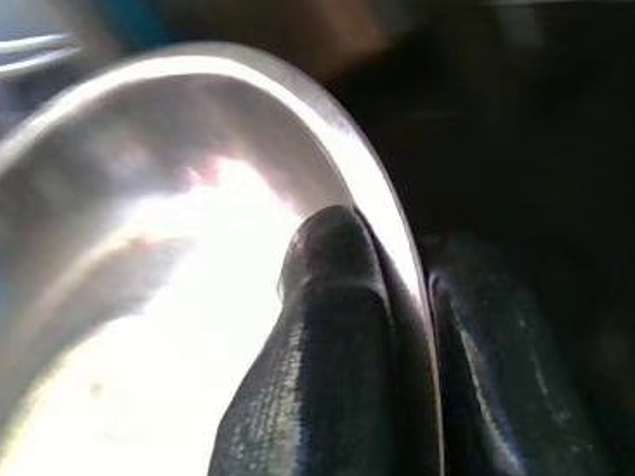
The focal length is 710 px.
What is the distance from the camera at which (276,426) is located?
61 mm

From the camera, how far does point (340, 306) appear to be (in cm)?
7.0

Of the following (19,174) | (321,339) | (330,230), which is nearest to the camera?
(321,339)

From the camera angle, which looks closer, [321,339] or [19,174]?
[321,339]

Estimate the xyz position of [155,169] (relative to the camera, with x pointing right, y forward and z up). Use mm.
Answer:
(-40, 171, 17)

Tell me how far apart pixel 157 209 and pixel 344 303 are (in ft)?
0.374

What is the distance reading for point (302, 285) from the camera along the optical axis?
0.243ft

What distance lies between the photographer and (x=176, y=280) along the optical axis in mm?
170

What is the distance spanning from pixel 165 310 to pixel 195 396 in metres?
0.028

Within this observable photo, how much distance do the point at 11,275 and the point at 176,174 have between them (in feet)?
0.206

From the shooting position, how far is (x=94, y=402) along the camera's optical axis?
178 mm

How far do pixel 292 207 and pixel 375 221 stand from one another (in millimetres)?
48

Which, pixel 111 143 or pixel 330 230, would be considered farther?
pixel 111 143

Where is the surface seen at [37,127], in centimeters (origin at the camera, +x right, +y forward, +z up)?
(-7.3, 17.9, 2.9)

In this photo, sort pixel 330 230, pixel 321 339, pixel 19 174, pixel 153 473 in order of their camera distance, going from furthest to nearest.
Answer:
pixel 19 174, pixel 153 473, pixel 330 230, pixel 321 339

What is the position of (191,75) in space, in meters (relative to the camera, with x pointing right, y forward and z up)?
(-0.026, 0.144, 0.034)

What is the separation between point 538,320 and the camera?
2.75 inches

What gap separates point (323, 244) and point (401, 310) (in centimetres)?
1.2

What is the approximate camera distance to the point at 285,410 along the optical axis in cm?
6.2

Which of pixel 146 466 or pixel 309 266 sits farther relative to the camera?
pixel 146 466

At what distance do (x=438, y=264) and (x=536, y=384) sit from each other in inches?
0.84

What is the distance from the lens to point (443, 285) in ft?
0.256

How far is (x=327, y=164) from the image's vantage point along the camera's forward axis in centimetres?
10.8
